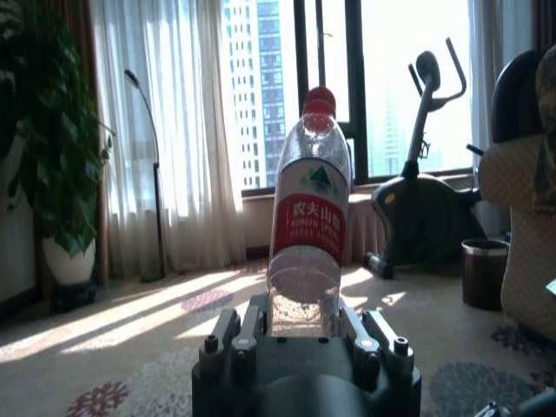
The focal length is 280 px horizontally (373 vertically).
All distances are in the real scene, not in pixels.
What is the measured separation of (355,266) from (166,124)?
2024 mm

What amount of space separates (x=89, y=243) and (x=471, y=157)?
12.175 feet

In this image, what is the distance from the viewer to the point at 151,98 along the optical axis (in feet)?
8.82

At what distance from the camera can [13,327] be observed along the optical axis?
1.85m

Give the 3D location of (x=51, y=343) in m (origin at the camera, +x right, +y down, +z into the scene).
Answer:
(-1.319, 0.564, 1.597)

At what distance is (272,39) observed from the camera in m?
2.93

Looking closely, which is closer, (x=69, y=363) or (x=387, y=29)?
(x=69, y=363)

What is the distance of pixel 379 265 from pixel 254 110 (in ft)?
5.59

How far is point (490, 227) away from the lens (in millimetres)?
2771

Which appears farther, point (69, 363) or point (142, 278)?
point (142, 278)

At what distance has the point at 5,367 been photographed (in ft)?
4.65

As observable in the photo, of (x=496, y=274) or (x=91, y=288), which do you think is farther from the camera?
(x=91, y=288)

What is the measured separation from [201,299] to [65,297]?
3.363 ft

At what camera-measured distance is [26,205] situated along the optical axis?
228.6cm

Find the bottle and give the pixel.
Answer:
(308, 234)

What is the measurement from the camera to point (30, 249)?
2.30 metres

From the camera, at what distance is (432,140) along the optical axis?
3074 millimetres

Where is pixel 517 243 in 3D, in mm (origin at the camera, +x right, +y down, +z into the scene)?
(1050, 107, 1258)
